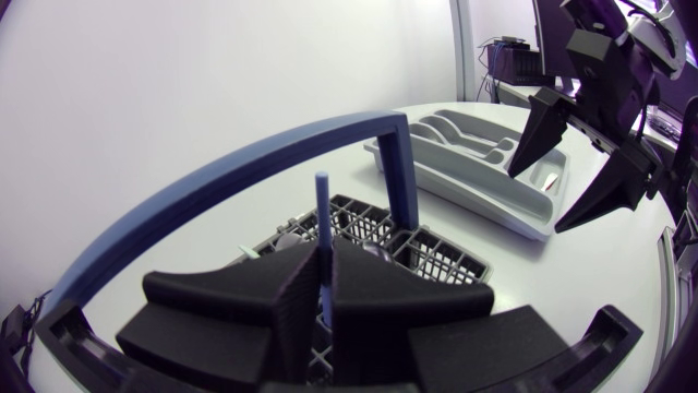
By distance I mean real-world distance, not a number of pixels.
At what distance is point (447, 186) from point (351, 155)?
0.874 ft

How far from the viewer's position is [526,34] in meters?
1.203

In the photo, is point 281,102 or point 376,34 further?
point 376,34

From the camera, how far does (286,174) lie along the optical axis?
0.537 meters

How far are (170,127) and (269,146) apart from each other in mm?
508

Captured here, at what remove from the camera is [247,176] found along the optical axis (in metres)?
0.075

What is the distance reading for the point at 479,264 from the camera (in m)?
0.131

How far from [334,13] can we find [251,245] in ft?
2.138

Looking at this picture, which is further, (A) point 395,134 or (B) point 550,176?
(B) point 550,176

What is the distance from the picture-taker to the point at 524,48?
890mm

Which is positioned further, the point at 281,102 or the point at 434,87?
the point at 434,87

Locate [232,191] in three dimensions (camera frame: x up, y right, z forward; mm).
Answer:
(-4, -33, 73)

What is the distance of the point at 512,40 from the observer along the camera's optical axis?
2.949ft

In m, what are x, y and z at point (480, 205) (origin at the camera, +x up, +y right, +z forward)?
(-0.039, 0.198, 0.305)

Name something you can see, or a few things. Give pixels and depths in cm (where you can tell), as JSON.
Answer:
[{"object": "blue carry handle", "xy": [218, 179], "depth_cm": 7.0}, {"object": "utensil", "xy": [323, 223]}]

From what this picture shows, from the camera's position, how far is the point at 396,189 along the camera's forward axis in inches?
5.99

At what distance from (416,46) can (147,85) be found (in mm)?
948

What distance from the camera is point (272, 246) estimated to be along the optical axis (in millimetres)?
177
